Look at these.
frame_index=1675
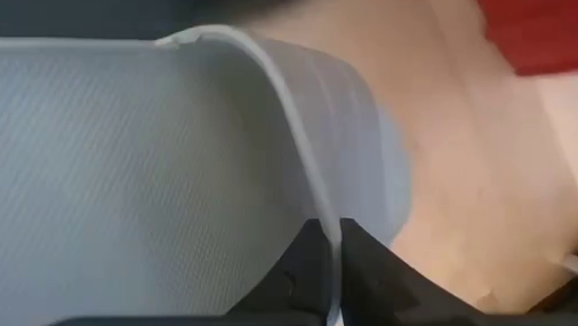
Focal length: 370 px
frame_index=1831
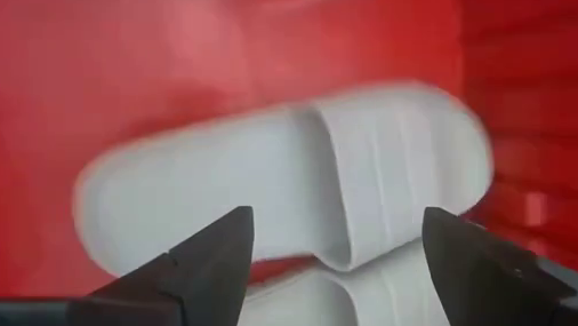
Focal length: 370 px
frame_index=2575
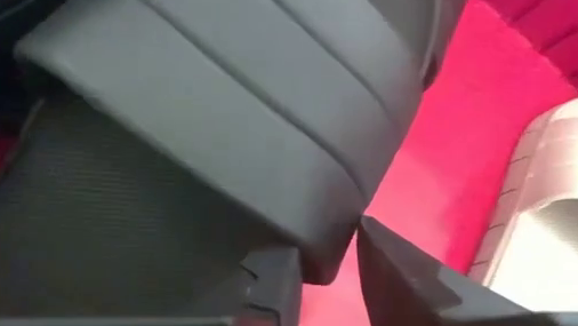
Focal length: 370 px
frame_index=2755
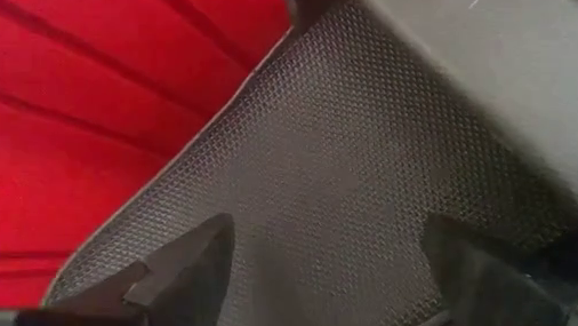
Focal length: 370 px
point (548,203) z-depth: 3.7 inches.
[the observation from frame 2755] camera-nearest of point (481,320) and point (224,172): Point (481,320).
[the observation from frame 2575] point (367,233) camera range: 3.7 inches.
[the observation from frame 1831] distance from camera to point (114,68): 8.3 inches.
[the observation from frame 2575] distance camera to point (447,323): 2.1 inches.
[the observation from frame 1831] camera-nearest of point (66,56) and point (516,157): Point (66,56).
